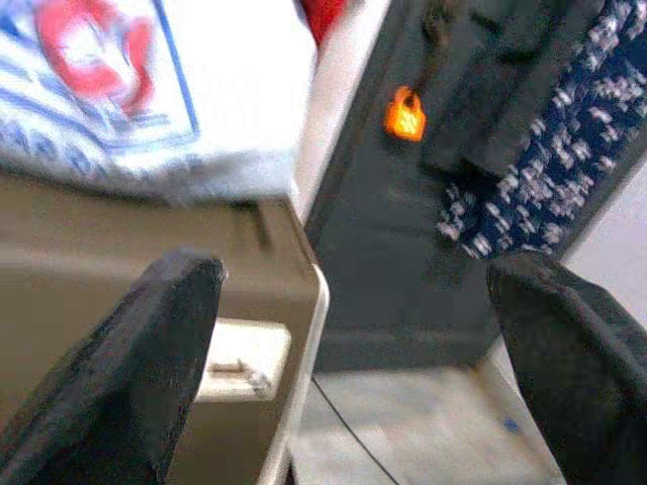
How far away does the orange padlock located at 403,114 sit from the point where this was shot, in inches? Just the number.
30.1
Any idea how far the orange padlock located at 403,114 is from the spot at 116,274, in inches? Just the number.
25.2
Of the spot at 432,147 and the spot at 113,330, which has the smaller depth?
spot at 113,330
